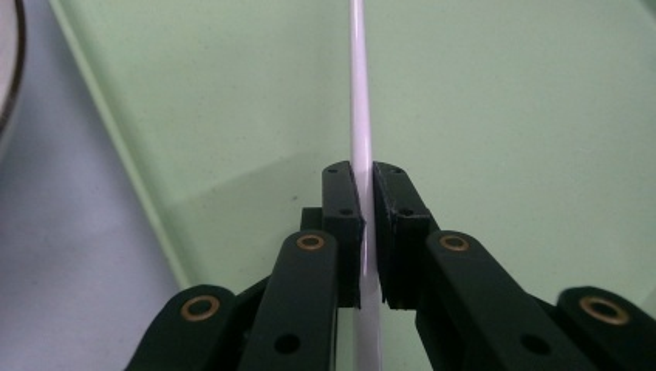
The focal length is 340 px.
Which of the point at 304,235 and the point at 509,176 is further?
the point at 509,176

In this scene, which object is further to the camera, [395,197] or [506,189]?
[506,189]

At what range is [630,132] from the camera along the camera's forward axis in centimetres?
20.4

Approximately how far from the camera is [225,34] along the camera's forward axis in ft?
0.467

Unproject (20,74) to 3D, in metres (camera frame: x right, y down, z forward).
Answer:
(-0.077, -0.028, 0.084)

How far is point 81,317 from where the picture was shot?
98 millimetres

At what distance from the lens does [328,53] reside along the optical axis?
0.154 metres

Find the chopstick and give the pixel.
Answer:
[359, 130]

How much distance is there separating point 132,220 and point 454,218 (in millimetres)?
124

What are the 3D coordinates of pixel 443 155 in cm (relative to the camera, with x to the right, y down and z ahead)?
(5.3, -1.4, 15.4)

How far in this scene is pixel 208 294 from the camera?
0.061 metres

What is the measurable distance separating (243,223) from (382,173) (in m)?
0.053

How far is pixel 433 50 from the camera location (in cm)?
17.5

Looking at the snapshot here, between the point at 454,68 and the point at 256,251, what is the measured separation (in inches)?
5.39

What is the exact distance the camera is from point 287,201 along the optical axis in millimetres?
125

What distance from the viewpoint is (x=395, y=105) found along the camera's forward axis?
0.510 feet

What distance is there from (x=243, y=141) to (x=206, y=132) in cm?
1.4

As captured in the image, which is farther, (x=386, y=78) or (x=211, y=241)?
(x=386, y=78)
